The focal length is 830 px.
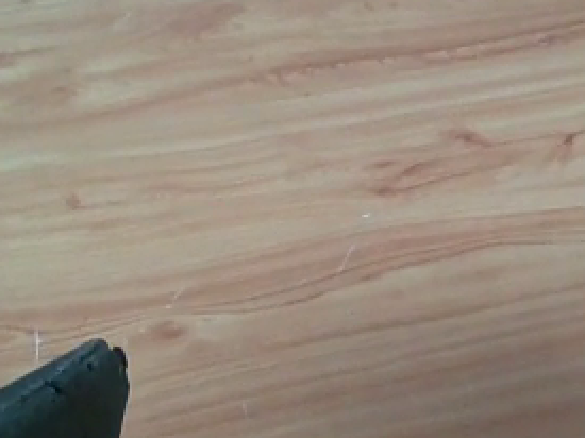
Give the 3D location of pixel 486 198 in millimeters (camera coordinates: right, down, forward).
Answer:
(74, -8, 309)

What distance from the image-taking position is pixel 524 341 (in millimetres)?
263

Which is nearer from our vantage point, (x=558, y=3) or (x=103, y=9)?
(x=558, y=3)

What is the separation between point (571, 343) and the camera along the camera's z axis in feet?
0.85

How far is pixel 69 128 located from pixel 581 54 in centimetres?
23.0

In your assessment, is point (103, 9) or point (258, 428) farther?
point (103, 9)

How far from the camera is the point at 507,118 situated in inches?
13.37

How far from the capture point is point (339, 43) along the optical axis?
39.3cm

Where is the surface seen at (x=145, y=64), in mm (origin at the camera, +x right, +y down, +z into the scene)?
(-68, -73, 403)

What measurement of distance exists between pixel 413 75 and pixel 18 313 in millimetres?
192

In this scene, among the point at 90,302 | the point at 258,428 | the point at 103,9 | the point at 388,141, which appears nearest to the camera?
the point at 258,428

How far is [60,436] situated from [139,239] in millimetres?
201

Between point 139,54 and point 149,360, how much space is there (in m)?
0.18

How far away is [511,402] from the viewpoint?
248 millimetres

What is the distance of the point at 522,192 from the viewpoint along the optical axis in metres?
0.31

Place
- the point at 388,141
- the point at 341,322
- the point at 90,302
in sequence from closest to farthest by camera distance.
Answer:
the point at 341,322, the point at 90,302, the point at 388,141

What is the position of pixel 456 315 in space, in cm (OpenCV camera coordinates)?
(5.5, 3.3, 27.4)

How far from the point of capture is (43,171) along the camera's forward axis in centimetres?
35.9

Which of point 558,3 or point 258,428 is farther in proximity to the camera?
point 558,3

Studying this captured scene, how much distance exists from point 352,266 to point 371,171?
5.0cm

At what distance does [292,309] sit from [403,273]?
4.1 centimetres

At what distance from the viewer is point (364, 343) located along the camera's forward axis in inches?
10.73

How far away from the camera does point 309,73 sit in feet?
1.25
